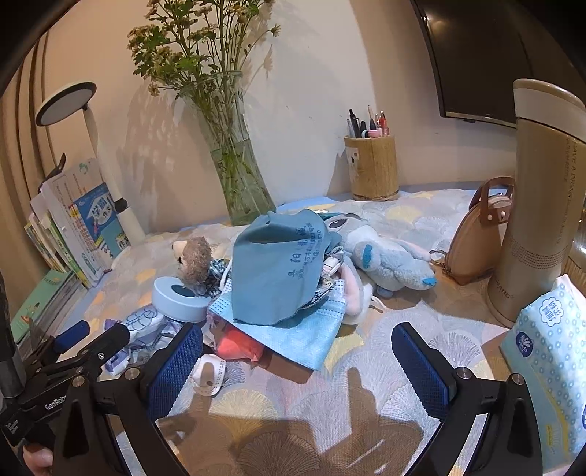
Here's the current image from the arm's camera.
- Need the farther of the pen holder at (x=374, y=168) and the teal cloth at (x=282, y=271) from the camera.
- The pen holder is farther.
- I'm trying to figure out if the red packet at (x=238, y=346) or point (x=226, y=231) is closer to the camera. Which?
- The red packet at (x=238, y=346) is closest.
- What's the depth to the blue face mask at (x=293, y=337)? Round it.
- Estimated at 6 inches.
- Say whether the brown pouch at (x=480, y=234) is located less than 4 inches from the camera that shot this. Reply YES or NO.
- NO.
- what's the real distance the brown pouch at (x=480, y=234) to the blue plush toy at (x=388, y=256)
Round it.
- Estimated: 4 inches.
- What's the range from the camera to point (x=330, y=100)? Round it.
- That's 14 inches.
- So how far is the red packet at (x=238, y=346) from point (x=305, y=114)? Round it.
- approx 16 inches
